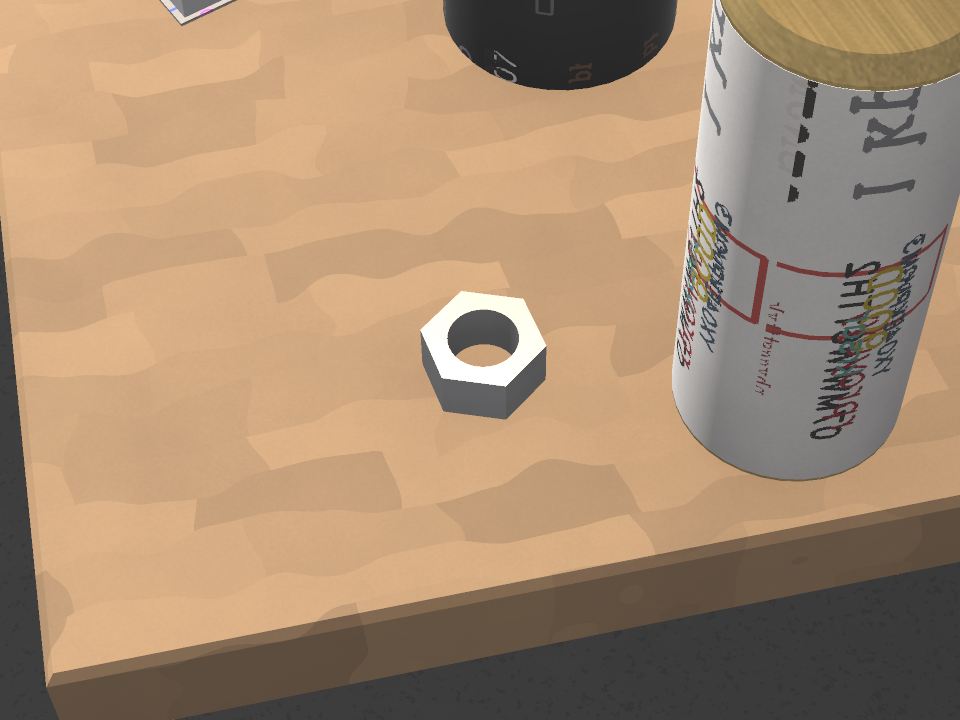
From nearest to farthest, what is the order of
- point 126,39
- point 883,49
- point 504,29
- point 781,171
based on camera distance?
point 883,49
point 781,171
point 504,29
point 126,39

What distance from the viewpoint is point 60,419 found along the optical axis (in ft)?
1.52

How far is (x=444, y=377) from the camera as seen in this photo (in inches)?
17.82

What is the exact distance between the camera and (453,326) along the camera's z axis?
18.24 inches

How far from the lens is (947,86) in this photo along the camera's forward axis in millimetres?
349

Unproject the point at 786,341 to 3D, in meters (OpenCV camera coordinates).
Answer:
(0.063, -0.004, 0.406)

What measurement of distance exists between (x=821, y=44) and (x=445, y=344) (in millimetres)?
141

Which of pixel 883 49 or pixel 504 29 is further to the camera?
pixel 504 29

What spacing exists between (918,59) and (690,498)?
5.37 inches

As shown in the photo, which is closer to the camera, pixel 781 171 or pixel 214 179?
pixel 781 171

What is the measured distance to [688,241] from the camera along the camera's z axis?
1.373 ft

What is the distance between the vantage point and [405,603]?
0.43 metres

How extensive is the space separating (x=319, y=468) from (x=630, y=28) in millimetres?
142

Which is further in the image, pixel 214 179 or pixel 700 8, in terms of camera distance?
pixel 700 8

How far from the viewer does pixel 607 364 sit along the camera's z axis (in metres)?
0.47

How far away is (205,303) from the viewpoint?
484 mm

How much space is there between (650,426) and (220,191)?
129 millimetres

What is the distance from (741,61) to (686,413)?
0.12 meters

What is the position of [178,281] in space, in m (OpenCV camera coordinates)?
(-0.074, -0.019, 0.488)

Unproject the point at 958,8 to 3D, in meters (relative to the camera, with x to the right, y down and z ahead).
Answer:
(0.084, -0.062, 0.350)

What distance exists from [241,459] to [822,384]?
0.440ft

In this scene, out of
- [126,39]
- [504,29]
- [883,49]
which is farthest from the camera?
[126,39]

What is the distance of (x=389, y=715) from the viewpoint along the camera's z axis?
47.69 inches
